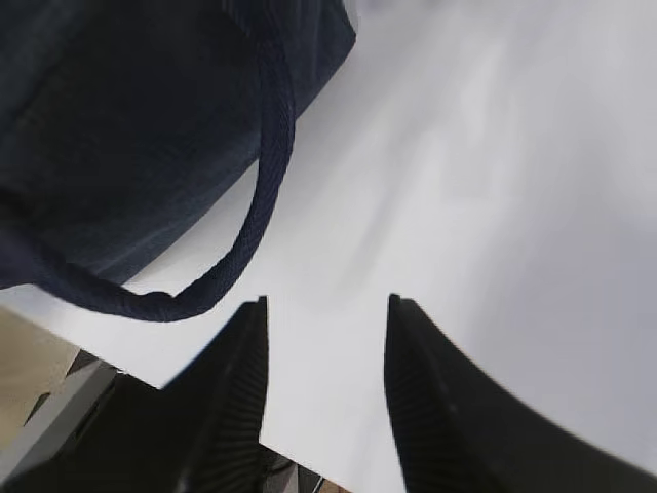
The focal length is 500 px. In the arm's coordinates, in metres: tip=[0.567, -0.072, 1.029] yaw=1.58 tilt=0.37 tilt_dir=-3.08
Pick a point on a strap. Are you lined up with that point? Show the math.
Strap: pixel (28, 262)
Where the gripper would land: (326, 245)
Error right in the picture ≈ -0.101 m
Error up in the picture ≈ 0.012 m (measured parallel to the ground, though from here the point appears below the landing spot)
Picture right, in the arm's axes = (cos(yaw), sin(yaw)) = (cos(1.58), sin(1.58)) = (-0.009, 1.000)
Picture up, in the arm's axes = (-sin(yaw), cos(yaw)) = (-1.000, -0.009)
Move = error right × picture right + error up × picture up = -0.101 × (-0.009, 1.000) + 0.012 × (-1.000, -0.009) = (-0.011, -0.101) m
Goal = tip + move = (0.567, -0.072) + (-0.011, -0.101) = (0.556, -0.173) m
Length of the move = √((-0.011)² + (-0.101)²) = 0.102 m
Lined up (within 0.02 m)? 0.102 ≥ 0.02, so no
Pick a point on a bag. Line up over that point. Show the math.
Bag: pixel (130, 136)
Where the gripper would land: (326, 245)
Error right in the picture ≈ -0.080 m
Error up in the picture ≈ 0.060 m
Picture right, in the arm's axes = (cos(yaw), sin(yaw)) = (cos(1.58), sin(1.58)) = (-0.009, 1.000)
Picture up, in the arm's axes = (-sin(yaw), cos(yaw)) = (-1.000, -0.009)
Move = error right × picture right + error up × picture up = -0.080 × (-0.009, 1.000) + 0.060 × (-1.000, -0.009) = (-0.059, -0.081) m
Goal = tip + move = (0.567, -0.072) + (-0.059, -0.081) = (0.508, -0.153) m
Length of the move = √((-0.059)² + (-0.081)²) = 0.100 m
Lined up before moving (within 0.02 m)? 0.100 ≥ 0.02, so no
